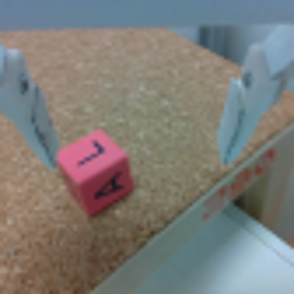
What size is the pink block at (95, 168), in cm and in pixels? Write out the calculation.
Actual size ≈ 4.6 cm
Edges: (77, 140), (115, 199)
Apparent size = √((115 − 77)² + (199 − 140)²) = 70 px
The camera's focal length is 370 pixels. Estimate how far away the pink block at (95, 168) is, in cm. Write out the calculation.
Distance from the camera = focal length × actual size / apparent size = 370 × 4.6 / 70 = 24.3 cm
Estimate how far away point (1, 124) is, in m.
0.309
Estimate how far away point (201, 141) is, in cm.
27.7
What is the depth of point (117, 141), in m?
0.285
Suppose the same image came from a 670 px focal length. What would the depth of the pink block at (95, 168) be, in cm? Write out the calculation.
Distance from the camera = focal length × actual size / apparent size = 670 × 4.6 / 70 = 44.0 cm
